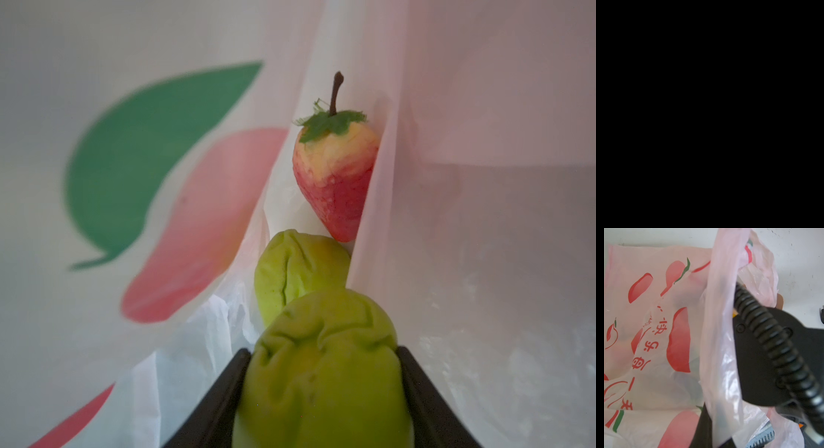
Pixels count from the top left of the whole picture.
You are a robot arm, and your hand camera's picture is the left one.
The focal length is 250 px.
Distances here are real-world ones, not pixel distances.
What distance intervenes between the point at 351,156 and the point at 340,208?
1.01 inches

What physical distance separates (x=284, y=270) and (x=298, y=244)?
0.68 inches

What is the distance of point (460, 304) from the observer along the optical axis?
113 millimetres

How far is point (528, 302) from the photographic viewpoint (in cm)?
9.1

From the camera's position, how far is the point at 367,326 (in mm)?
84

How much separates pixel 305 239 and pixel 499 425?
0.13 m

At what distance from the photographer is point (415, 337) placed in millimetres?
136

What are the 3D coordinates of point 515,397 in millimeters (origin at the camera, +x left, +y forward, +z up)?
(-93, 100, -69)

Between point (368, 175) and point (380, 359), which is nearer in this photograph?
point (380, 359)

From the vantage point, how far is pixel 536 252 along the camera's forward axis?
3.40 inches

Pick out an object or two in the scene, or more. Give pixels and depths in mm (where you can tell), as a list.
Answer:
- strawberry (334, 178): 116 mm
- green pear (325, 391): 70 mm
- plastic bag (517, 115)

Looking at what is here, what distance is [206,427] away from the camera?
6.4 centimetres

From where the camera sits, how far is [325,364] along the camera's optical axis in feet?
0.24

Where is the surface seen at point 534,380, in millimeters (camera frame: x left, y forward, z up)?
(-95, 93, -59)

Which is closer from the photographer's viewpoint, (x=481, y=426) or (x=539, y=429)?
(x=539, y=429)

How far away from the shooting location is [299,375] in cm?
7.6

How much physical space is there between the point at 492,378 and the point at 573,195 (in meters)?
0.08

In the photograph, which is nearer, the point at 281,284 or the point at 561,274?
the point at 561,274
